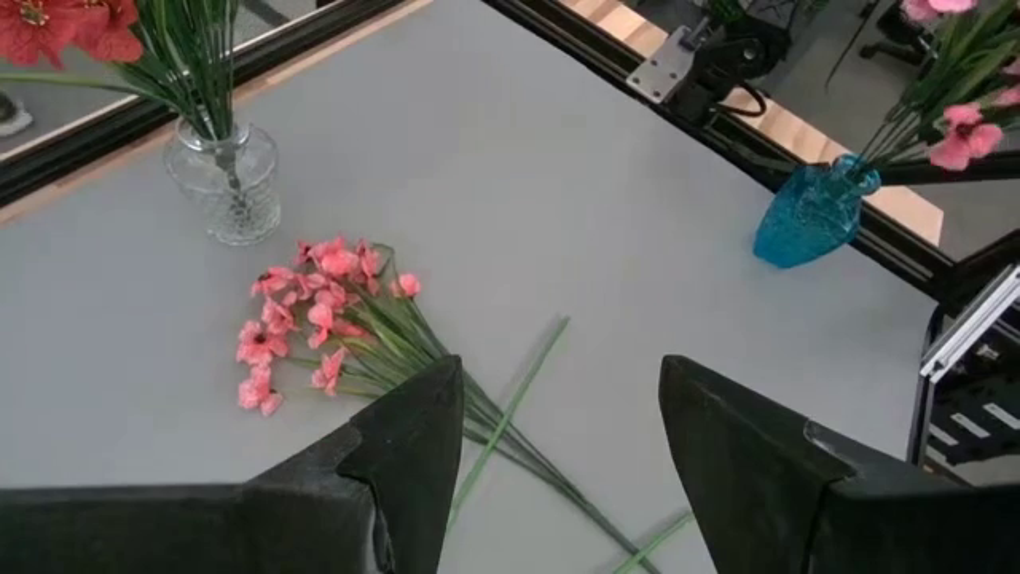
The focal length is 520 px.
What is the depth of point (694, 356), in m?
0.473
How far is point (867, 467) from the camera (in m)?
0.061
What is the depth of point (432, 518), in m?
0.082
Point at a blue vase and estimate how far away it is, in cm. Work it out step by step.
Pixel: (813, 216)
Edges: (786, 267), (848, 155)
Apparent size = sqrt((848 - 786)^2 + (267 - 155)^2) = 128 px
Physical size ≈ 12.1 cm
Depth = focal length * physical size / apparent size = 520 * 12.1 / 128 = 49.2 cm
